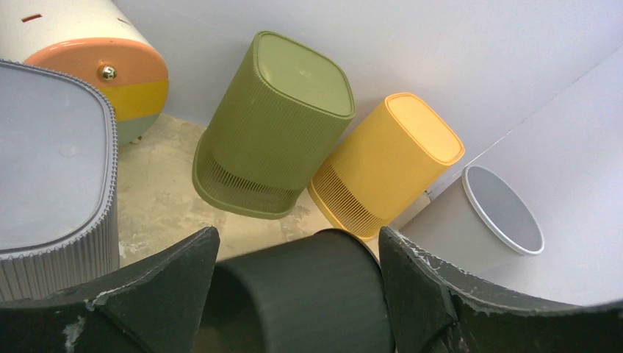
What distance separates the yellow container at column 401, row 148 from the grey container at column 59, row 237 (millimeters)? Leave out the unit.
556
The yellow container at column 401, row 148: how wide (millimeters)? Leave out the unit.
206
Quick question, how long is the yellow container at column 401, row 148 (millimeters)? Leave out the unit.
360
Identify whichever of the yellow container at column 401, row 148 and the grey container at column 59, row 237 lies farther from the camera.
yellow container
